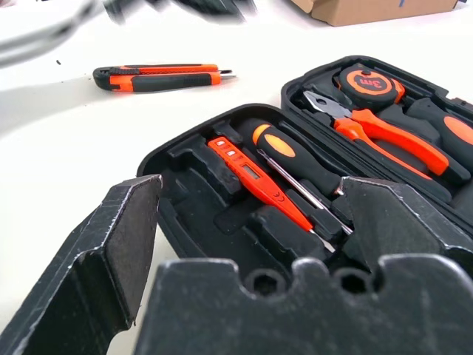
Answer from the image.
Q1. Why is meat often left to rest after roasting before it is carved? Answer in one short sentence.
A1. Resting helps the meat keep more of its juices when it is cut.

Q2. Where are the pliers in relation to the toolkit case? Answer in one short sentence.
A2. The pliers are in the toolkit case.

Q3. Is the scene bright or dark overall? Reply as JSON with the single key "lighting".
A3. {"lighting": "bright"}

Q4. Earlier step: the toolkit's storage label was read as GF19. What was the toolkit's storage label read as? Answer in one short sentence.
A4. The toolkit's storage label was read as GF19.

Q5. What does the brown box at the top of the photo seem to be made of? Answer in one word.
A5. Cardboard

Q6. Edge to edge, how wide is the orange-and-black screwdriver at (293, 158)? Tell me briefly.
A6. I'd put it at 2.3 cm.

